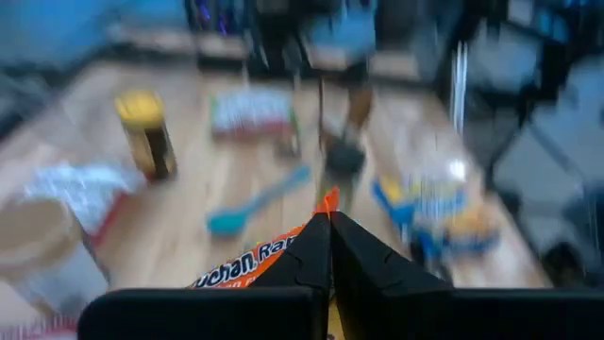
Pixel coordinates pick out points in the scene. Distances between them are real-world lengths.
Q1. Tell me how far it is between the point at (369, 292) and the point at (585, 278).
A1. 15.6 in

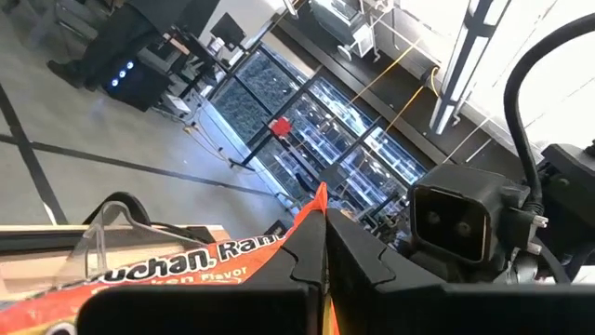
Q2. Tell me how far it is between the point at (105, 100) and the point at (99, 142).
A2. 35.5 in

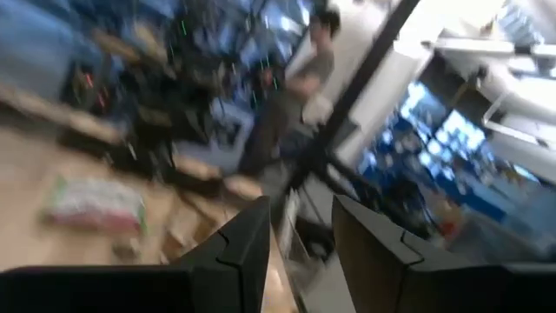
Q3. Tell me how far it is between the point at (235, 209) and the point at (405, 173).
A3. 176.5 in

